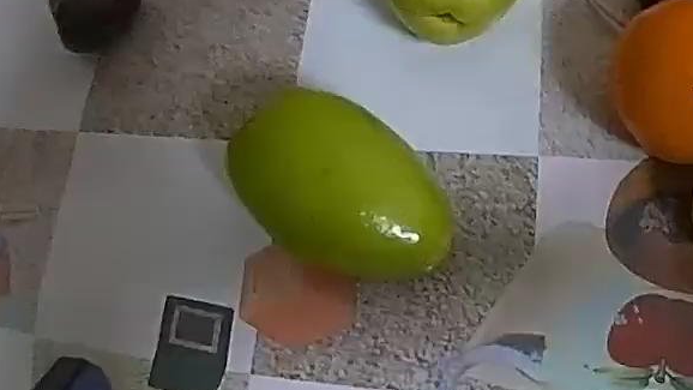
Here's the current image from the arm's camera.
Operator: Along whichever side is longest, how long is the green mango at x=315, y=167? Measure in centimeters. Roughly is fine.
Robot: 5cm
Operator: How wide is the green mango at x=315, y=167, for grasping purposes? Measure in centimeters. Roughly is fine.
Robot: 4cm
